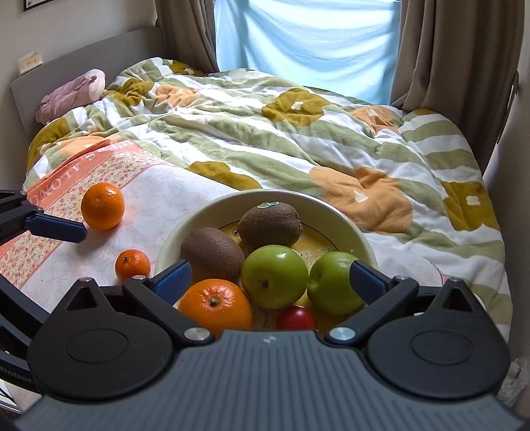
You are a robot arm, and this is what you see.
**With the gripper opened to 40mm, will the apple near (275, 276) fit between the fingers?**
No

**Kindly provide the distance between the patterned quilt near (401, 174) and the small red fruit near (295, 318). (in mm)**
593

**Could you estimate how far the apple near (275, 276) is from the camera? (in mm)**
181

**checking depth order, the small red fruit near (295, 318) or the patterned quilt near (401, 174) nearer the camera?**
small red fruit

